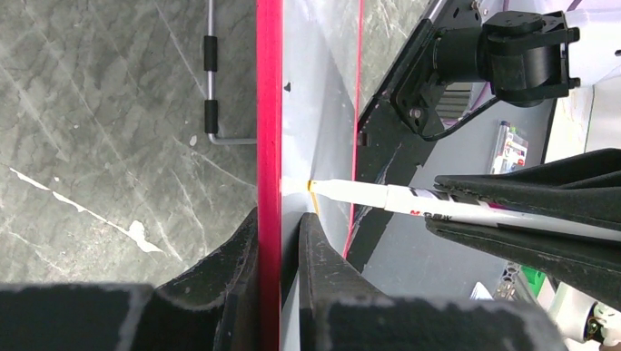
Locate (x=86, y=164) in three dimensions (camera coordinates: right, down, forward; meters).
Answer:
(-0.151, -0.007, 0.259)

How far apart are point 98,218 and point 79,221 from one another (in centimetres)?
1.2

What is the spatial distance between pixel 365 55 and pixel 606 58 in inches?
8.55

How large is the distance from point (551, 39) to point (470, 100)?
0.600ft

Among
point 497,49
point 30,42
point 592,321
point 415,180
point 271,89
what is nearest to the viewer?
point 271,89

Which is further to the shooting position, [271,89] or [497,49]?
[497,49]

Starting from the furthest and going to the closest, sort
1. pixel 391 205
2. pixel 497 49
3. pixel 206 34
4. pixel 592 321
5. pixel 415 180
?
pixel 592 321 > pixel 415 180 > pixel 497 49 > pixel 206 34 > pixel 391 205

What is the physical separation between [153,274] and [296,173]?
229 mm

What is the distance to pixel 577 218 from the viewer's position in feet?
0.396

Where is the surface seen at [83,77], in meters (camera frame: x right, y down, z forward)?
(-0.148, -0.064, 0.249)

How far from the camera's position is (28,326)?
0.104 feet

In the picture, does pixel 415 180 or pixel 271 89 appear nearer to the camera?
pixel 271 89

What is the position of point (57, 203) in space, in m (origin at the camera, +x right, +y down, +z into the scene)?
(-0.166, 0.018, 0.252)

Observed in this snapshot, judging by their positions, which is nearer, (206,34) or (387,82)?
(206,34)

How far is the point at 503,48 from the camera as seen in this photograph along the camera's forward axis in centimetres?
38.1

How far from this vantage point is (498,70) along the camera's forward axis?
0.397 m

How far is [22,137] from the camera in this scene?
0.233m

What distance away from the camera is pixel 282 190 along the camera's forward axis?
0.351ft

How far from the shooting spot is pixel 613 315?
2.798 feet

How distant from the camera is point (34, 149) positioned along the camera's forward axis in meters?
0.239

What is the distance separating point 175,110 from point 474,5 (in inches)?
16.52

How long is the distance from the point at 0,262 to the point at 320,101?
22.7 cm

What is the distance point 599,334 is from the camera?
87.2 centimetres
